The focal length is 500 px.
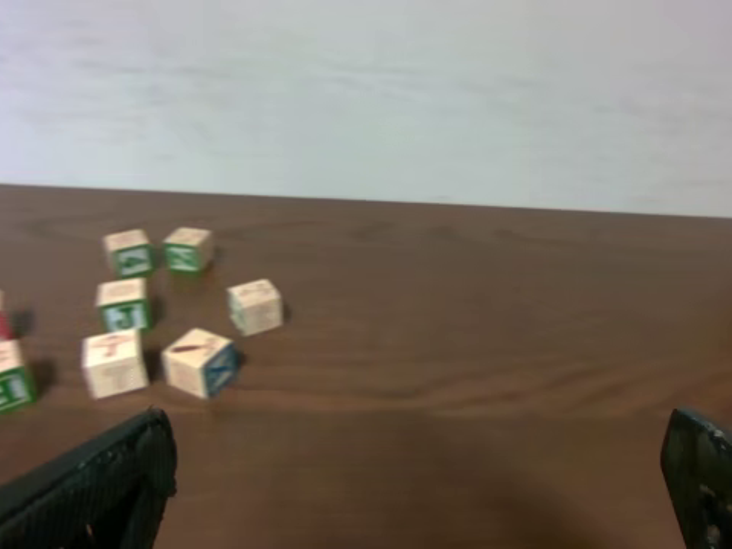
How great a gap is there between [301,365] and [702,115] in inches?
21.56

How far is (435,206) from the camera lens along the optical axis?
608 millimetres

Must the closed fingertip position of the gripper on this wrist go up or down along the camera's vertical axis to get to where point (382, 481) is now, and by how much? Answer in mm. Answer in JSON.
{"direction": "down", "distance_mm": 82}

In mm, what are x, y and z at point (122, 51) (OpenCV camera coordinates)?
(-248, -229, 526)

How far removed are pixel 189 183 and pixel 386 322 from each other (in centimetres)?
33.3

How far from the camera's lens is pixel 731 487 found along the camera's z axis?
0.071m

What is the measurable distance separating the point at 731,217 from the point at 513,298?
0.408 metres

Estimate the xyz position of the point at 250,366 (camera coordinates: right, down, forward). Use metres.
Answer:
(-0.080, 0.065, 0.357)

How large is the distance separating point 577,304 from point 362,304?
0.194 meters

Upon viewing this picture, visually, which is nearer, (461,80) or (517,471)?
(517,471)

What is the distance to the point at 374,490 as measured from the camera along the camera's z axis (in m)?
0.275

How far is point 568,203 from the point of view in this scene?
0.610 metres

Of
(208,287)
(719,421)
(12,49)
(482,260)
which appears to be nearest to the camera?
(719,421)

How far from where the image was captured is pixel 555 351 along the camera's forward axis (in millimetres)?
378

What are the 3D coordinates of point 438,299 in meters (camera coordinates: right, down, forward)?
(0.065, 0.022, 0.434)

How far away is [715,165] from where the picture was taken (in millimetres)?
581

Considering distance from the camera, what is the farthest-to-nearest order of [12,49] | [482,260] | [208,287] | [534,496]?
[12,49]
[482,260]
[208,287]
[534,496]

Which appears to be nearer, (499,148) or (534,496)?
(534,496)

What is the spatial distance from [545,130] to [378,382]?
1.253ft

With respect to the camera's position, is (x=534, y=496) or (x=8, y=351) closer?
(x=534, y=496)

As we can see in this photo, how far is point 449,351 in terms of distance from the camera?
1.231 ft

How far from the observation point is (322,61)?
0.527 meters

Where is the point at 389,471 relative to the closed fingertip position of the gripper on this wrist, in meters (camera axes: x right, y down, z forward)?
(0.006, 0.079, 0.190)

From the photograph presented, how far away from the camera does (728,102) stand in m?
0.543

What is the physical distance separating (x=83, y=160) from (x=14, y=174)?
0.278 feet

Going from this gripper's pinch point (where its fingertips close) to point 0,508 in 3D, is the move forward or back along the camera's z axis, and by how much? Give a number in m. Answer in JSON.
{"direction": "back", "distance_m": 0.031}

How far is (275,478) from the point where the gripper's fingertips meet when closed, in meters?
0.211
